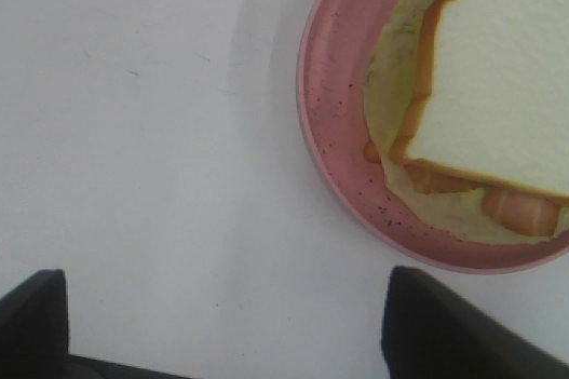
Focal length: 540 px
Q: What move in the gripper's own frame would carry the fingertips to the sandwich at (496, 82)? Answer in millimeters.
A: 147 right, 12 up, 181 forward
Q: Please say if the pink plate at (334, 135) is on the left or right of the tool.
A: right
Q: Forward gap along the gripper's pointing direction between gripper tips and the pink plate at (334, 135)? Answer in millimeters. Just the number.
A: 205
